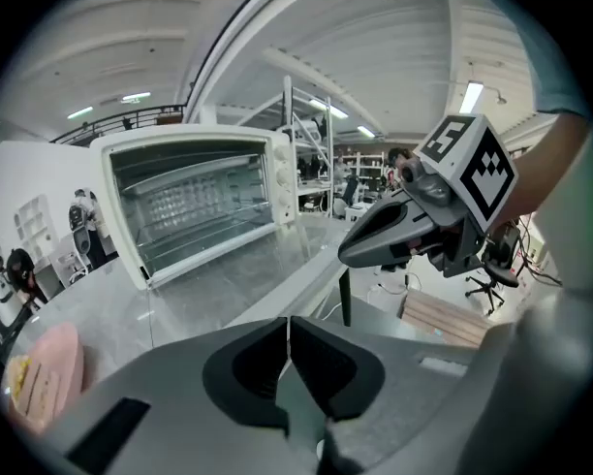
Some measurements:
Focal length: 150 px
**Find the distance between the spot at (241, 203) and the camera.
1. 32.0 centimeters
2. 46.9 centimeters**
2

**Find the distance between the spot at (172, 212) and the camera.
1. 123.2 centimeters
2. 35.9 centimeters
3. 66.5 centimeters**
2

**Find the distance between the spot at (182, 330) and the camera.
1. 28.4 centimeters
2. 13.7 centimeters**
2

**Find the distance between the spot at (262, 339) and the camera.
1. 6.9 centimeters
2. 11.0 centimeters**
1

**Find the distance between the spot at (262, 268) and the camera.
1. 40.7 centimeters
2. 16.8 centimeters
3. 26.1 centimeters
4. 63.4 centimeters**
3

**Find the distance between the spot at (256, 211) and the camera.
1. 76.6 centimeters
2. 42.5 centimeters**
2

